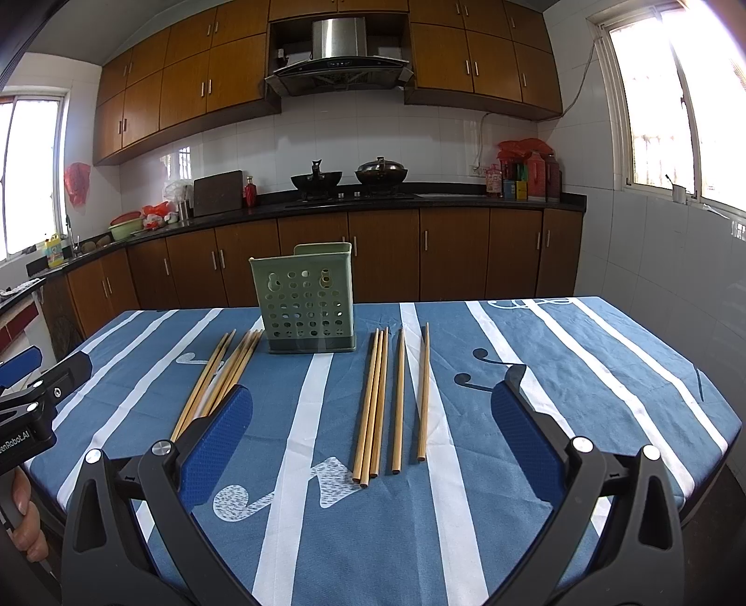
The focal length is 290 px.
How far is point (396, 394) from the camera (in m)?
0.320
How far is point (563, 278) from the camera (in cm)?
166.1
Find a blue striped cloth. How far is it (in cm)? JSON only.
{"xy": [433, 533], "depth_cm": 16.1}
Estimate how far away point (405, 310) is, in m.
0.529
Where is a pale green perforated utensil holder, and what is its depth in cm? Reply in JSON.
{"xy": [304, 291], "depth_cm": 37.0}
